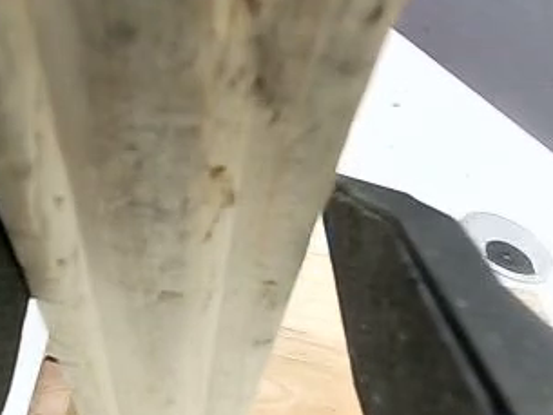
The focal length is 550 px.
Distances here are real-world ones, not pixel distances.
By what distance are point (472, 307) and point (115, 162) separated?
45 mm

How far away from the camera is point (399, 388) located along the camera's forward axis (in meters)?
0.08

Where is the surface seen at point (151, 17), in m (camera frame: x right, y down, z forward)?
(-0.011, -0.018, 0.048)

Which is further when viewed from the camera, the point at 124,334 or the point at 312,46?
the point at 124,334

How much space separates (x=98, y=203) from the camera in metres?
0.07

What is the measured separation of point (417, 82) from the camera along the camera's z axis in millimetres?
497

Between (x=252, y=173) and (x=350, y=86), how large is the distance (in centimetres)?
1.6

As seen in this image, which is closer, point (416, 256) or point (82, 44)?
point (82, 44)

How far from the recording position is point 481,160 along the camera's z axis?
43.2 centimetres

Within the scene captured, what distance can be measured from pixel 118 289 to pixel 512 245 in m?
0.33

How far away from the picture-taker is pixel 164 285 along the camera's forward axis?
7.9cm

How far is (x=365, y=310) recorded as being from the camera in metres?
0.09

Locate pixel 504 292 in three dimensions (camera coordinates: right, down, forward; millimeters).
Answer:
(28, 10, 76)

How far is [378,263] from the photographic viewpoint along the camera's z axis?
0.08m

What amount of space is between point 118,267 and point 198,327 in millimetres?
20

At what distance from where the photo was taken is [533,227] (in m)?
0.39

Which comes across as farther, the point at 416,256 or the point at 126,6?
the point at 416,256

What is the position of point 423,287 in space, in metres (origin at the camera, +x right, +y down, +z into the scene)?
(0.018, 0.010, 0.073)

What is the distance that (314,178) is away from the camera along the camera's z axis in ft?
0.23

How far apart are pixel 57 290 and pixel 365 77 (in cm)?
5.3

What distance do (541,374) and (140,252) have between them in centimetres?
4.8
